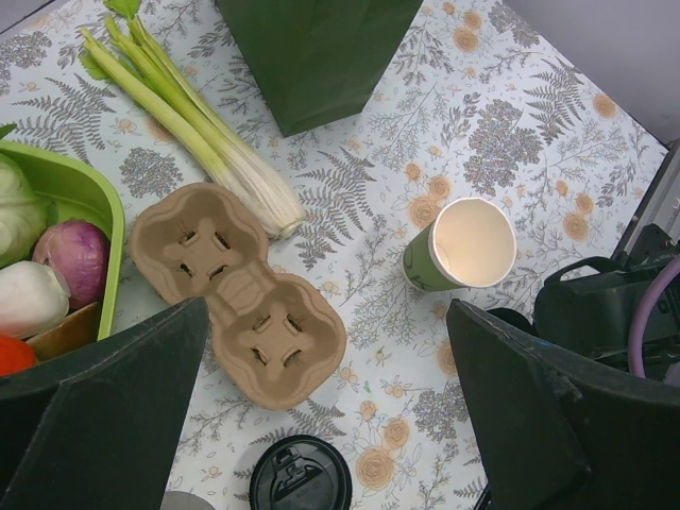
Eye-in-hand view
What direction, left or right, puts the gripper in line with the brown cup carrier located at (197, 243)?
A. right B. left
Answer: B
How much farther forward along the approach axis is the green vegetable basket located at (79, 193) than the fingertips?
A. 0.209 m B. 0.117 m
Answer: A
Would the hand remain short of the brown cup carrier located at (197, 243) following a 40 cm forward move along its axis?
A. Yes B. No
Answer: B
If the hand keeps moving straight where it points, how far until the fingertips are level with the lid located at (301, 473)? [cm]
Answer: 1.1 cm
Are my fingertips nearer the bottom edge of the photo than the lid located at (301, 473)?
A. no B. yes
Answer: A
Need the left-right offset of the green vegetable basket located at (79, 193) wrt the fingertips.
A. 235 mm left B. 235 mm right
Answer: A
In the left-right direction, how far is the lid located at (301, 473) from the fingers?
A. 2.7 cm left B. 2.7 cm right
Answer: A
